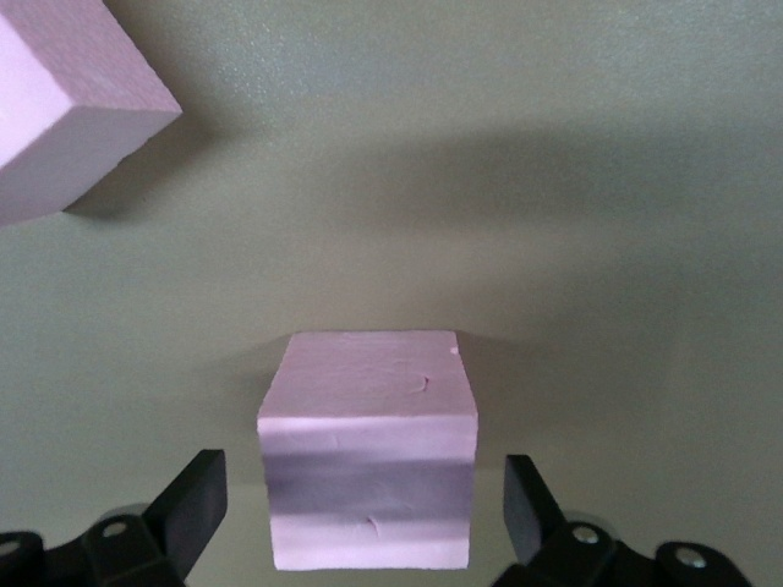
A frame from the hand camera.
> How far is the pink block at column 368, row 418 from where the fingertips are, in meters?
0.042 meters in a straight line.
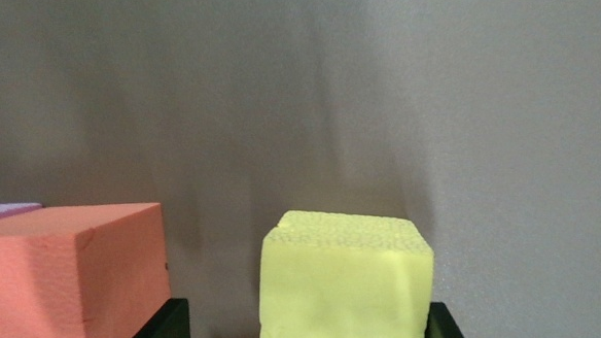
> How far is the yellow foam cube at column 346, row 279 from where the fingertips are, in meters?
0.045 meters in a straight line.
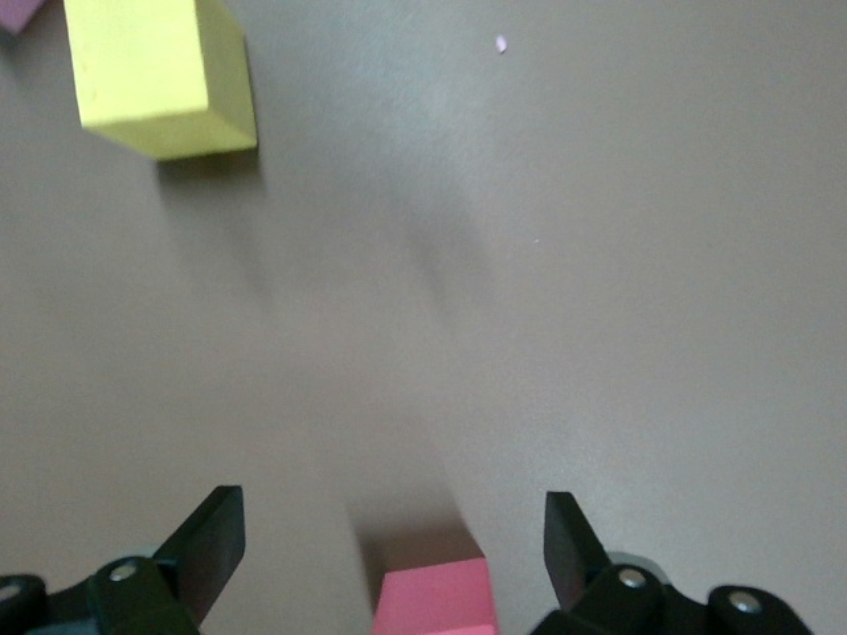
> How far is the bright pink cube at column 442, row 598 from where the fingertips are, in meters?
0.127 meters in a straight line.
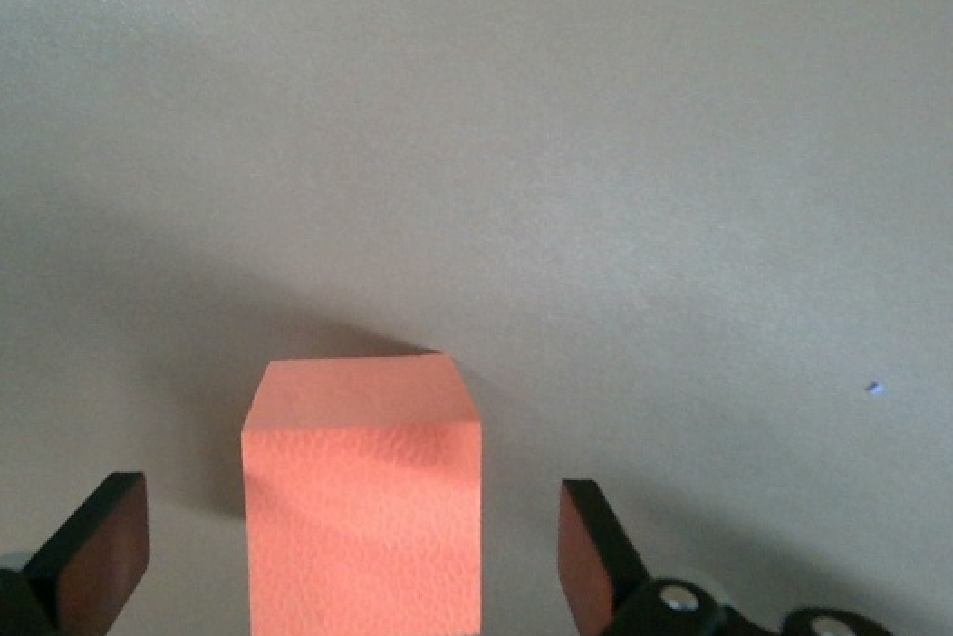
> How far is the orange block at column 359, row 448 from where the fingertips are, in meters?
0.016 meters in a straight line.
